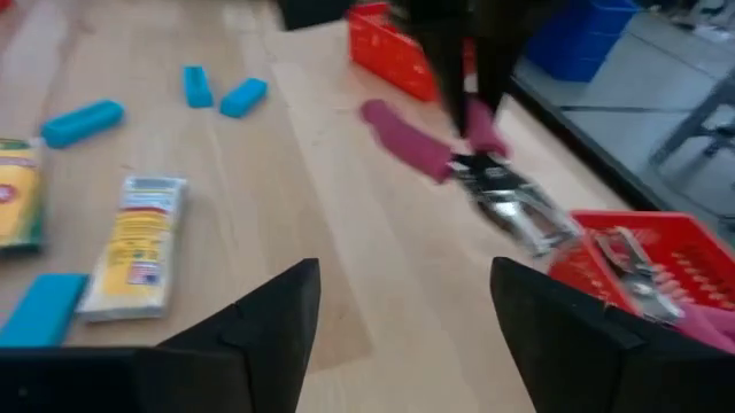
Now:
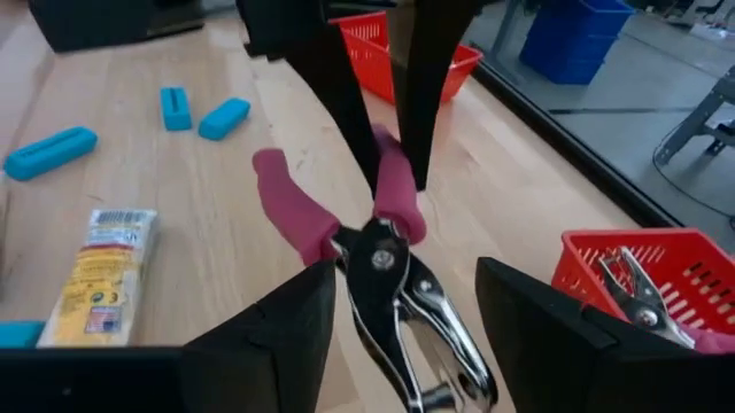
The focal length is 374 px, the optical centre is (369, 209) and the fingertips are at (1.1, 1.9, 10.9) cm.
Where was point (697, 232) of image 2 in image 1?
[686, 216]
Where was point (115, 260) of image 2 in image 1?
[152, 222]
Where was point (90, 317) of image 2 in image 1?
[132, 270]
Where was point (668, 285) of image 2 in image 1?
[661, 265]
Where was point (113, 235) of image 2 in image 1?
[148, 199]
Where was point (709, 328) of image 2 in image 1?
[698, 303]
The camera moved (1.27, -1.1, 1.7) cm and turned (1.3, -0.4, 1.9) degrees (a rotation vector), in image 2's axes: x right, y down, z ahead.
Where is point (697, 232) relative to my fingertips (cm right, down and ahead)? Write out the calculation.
Same point in image 1: (686, 216)
Lens distortion: small
Corrected for the turn = (686, 216) rotated by (-1.3, 0.4, -1.9) degrees = (691, 214)
Shift in y = 214 - 232 = -18 px
Pixels from centre = 214 - 209 = 5 px
Depth = (focal length * move down - pixels from centre * move ahead) / shift = (374 * (-1.1) - 5 * 1.7) / (-18) = (-411.4 - 8.5) / (-18) = -419.9 / (-18) = 23.3 cm
Right of the camera ~ 20.7 cm
Down from the camera ~ 1.4 cm
Offset = (right, down, depth) - fingertips = (20.7, 1.4, 23.3) - (1.1, 1.9, 10.9) = (19.6, -0.5, 12.4) cm
Between the fingers? no
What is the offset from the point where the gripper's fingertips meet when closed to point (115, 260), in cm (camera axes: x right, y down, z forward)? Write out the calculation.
Same point in image 1: (152, 222)
Lens distortion: small
Corrected for the turn = (152, 222) rotated by (-1.3, 0.4, -1.9) degrees = (156, 238)
Shift in x = 156 - 115 = 41 px
Pixels from centre = 156 - 369 = -213 px
Depth = (focal length * move right - pixels from centre * move ahead) / shift = (374 * 1.27 - (-213) * 1.7) / 41 = (474.98 - (-362.1)) / 41 = 837.08 / 41 = 20.4 cm
Right of the camera ~ -14.1 cm
Down from the camera ~ 2.8 cm
Offset = (right, down, depth) - fingertips = (-14.1, 2.8, 20.4) - (1.1, 1.9, 10.9) = (-15.2, 0.9, 9.5) cm
Between the fingers? no
